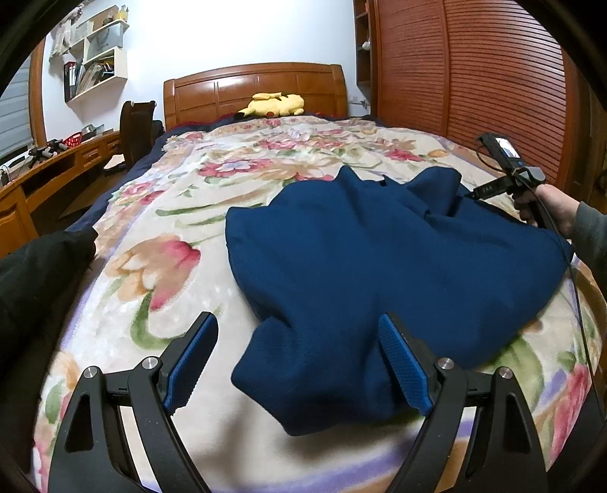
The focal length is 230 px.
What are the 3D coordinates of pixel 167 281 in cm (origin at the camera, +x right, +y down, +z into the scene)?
(-14.6, 3.0, 23.3)

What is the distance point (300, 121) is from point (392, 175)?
1.031 metres

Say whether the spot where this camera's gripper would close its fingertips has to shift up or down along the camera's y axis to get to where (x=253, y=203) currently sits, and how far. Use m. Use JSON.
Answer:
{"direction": "up", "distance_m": 0.122}

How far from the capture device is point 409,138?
2.526 ft

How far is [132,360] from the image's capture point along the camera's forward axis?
0.151 meters

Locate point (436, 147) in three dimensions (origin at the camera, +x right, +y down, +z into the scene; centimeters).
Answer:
(49.3, -38.0, 66.3)

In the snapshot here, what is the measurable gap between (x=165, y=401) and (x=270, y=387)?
41mm

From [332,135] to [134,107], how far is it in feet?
3.226

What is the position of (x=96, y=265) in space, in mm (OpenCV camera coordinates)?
(-310, 17, 262)

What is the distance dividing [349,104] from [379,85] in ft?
1.415

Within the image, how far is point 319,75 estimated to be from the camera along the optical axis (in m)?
1.420

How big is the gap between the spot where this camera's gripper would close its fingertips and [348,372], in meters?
0.048

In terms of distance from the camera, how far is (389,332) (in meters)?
0.097

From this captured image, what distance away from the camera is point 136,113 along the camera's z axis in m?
0.814

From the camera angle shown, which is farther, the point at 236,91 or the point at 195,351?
the point at 236,91

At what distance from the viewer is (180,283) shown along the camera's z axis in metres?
0.232

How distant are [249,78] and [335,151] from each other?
125.9 cm

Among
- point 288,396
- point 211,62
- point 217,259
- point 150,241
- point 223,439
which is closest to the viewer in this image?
point 288,396

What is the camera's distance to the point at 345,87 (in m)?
1.509

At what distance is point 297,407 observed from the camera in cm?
8.0

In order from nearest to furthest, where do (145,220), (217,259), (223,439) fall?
(223,439) < (217,259) < (145,220)

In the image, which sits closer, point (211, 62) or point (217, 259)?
point (217, 259)

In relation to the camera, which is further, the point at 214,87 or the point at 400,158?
the point at 214,87

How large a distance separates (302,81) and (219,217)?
1.648m

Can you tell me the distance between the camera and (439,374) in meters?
0.063

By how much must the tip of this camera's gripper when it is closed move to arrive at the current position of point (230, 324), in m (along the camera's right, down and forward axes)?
(-0.057, 0.026, 0.059)

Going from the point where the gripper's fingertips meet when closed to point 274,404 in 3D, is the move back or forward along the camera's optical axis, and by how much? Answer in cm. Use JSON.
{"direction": "back", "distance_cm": 5.2}
